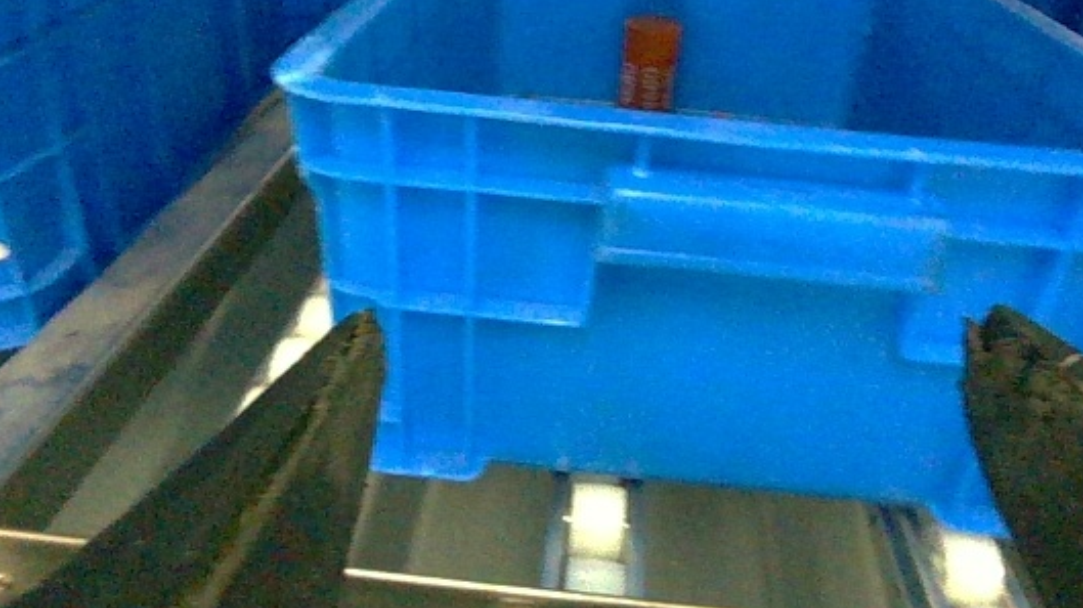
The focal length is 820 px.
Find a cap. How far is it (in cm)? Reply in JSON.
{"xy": [650, 62], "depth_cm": 62.8}
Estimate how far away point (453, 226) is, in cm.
26.5
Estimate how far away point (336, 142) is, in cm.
26.2
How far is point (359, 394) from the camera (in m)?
0.090
